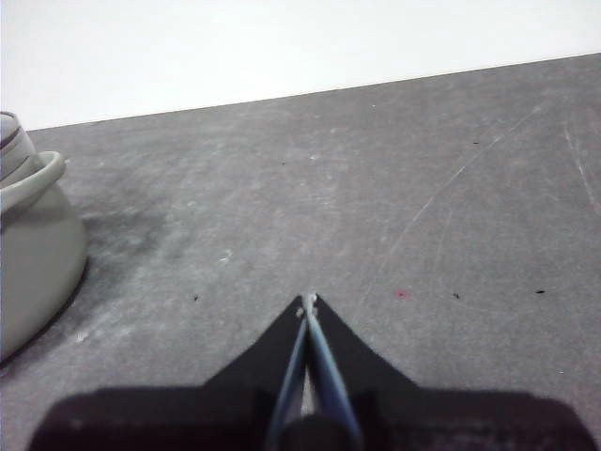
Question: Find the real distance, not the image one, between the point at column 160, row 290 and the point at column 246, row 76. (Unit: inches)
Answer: 20.2 inches

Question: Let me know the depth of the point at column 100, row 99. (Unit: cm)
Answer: 81.3 centimetres

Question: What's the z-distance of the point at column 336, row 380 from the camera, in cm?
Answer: 8.2 centimetres

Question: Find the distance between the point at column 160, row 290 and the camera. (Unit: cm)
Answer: 35.0 centimetres

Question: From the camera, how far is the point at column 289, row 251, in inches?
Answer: 14.4 inches

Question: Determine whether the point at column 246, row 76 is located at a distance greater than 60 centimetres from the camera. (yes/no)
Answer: Yes

